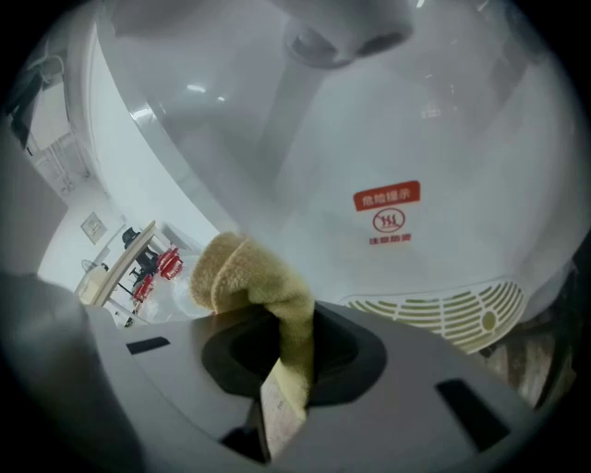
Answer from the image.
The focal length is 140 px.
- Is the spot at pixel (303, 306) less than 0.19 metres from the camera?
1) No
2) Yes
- 2
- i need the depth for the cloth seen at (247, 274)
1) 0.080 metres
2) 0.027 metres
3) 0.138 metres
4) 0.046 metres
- 1
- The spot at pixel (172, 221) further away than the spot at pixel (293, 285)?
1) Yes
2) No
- 1
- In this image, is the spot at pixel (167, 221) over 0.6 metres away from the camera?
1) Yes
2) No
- 1
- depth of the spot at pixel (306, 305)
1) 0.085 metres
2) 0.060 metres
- 1
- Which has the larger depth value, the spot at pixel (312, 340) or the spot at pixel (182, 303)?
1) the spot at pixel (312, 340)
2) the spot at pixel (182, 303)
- 2
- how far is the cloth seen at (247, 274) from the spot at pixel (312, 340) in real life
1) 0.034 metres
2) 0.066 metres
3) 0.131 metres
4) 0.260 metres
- 2
